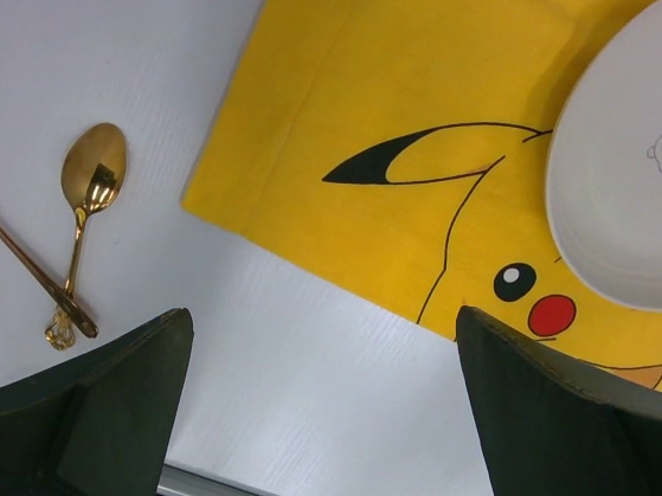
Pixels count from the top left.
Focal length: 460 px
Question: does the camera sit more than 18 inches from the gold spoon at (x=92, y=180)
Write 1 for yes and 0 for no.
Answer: 0

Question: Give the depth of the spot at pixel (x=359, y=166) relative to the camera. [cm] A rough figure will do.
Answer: About 29 centimetres from the camera.

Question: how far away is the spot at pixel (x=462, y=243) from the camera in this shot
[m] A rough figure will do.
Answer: 0.31 metres, roughly.

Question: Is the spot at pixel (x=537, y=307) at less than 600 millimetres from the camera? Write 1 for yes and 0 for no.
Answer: 1

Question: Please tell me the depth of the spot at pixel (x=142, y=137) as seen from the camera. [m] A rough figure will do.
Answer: 0.27 metres from the camera.

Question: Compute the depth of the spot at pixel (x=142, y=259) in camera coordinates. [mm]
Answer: Roughly 300 millimetres from the viewpoint.

